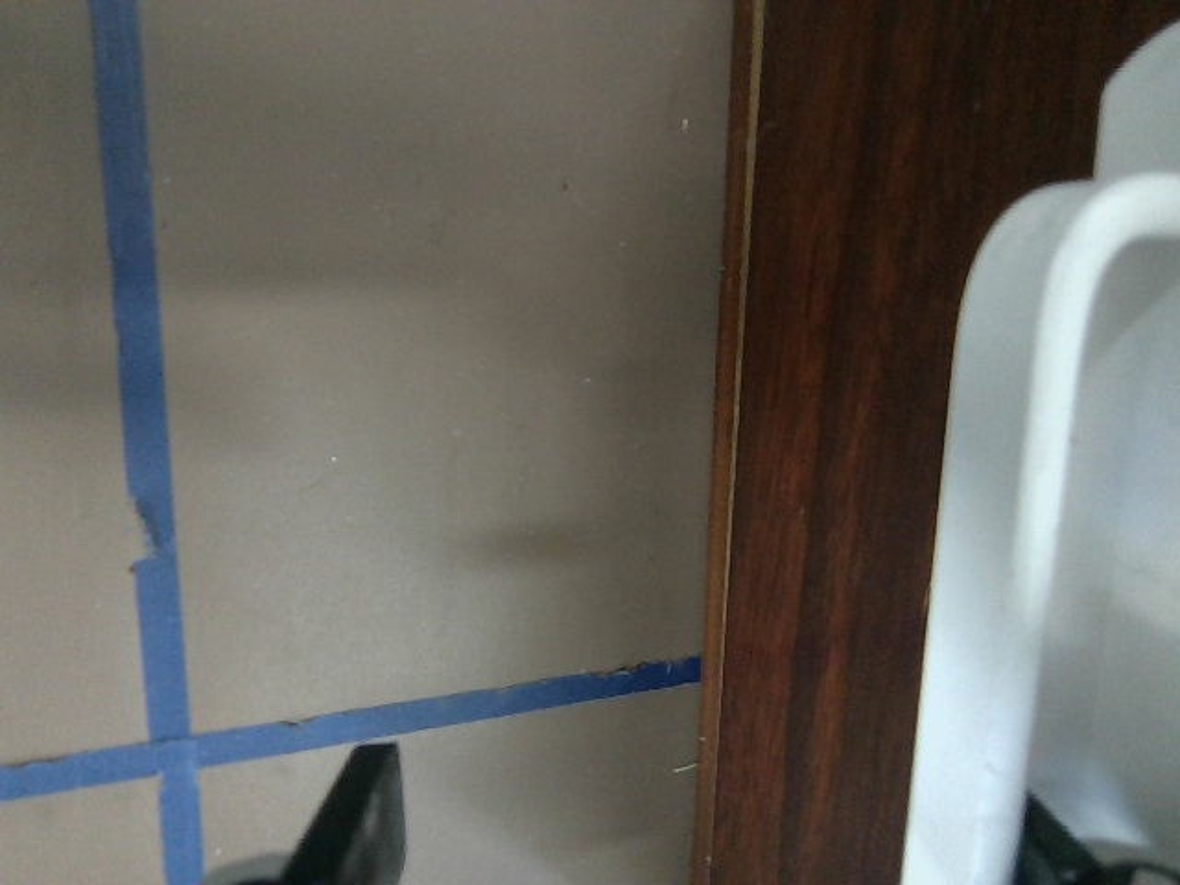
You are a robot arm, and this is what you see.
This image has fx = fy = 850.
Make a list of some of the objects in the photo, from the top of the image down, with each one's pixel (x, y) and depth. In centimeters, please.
1. blue tape: [124, 159]; 19.6 cm
2. white plastic bin: [1051, 670]; 15.1 cm
3. blue tape: [271, 740]; 23.5 cm
4. blue tape: [131, 762]; 22.1 cm
5. blue tape: [181, 836]; 22.9 cm

